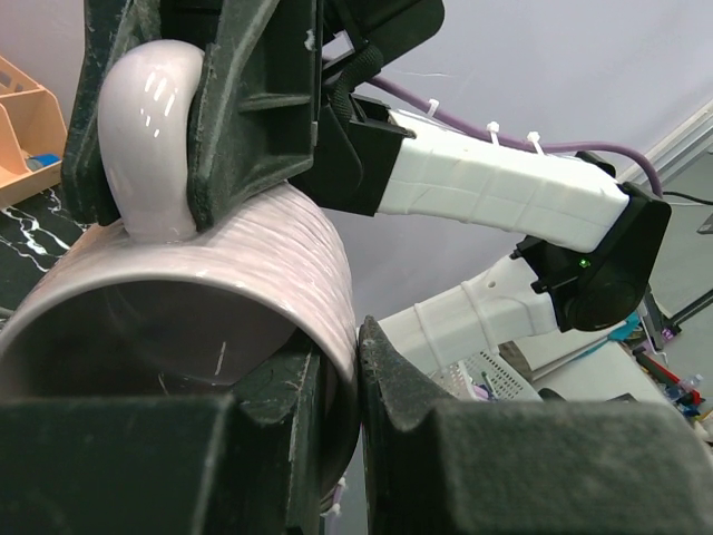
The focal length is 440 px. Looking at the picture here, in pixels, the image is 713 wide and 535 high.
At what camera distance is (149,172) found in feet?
0.291

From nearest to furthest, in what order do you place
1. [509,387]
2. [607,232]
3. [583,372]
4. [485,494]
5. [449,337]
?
[485,494] < [607,232] < [449,337] < [509,387] < [583,372]

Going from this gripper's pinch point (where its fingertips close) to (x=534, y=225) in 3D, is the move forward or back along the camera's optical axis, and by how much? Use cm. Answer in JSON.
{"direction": "forward", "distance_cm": 16.9}

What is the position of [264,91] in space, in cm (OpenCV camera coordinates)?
(-2.8, -6.0, 14.5)

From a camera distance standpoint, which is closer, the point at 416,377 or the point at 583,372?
the point at 416,377

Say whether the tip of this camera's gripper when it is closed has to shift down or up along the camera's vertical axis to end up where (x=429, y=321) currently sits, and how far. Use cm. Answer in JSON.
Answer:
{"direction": "down", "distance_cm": 2.7}

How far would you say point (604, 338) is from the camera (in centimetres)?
249.2

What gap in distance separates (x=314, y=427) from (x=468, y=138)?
24.8cm

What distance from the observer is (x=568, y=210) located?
31.2cm

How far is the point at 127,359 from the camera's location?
0.473ft

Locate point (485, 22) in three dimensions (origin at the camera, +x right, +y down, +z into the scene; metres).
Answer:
(0.165, -0.299, 0.522)

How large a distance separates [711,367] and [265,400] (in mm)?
3056

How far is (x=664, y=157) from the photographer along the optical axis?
61.0 cm

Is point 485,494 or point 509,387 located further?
point 509,387

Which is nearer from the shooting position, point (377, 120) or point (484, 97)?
point (377, 120)

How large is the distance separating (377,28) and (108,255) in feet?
0.640

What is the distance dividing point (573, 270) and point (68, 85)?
0.611m

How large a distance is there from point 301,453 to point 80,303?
0.298ft

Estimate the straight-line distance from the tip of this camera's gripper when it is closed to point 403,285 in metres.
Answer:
0.584

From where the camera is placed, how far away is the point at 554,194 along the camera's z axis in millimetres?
304

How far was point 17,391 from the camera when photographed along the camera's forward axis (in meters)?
0.106

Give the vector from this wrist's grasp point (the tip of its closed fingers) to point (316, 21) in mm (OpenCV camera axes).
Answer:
(-9, -107, 4)

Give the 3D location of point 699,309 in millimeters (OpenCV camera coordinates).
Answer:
(1982, 219, 2436)

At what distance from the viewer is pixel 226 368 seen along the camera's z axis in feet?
0.537

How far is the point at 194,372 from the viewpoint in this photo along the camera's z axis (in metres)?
0.160

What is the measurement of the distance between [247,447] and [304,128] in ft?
0.435

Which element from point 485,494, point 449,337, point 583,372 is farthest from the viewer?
point 583,372
